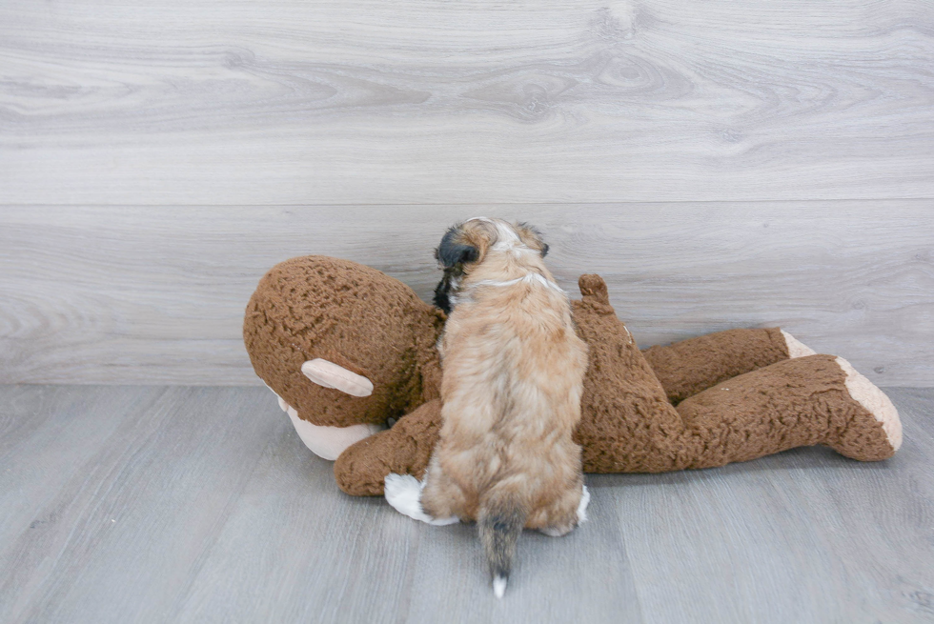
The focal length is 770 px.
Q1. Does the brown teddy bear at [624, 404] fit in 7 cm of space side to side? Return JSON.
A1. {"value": false}

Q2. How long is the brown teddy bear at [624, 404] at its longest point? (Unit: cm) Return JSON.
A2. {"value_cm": 55}

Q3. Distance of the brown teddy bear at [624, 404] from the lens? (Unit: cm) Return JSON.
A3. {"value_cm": 64}

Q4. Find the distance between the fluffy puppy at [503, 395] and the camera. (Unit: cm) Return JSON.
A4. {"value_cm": 57}

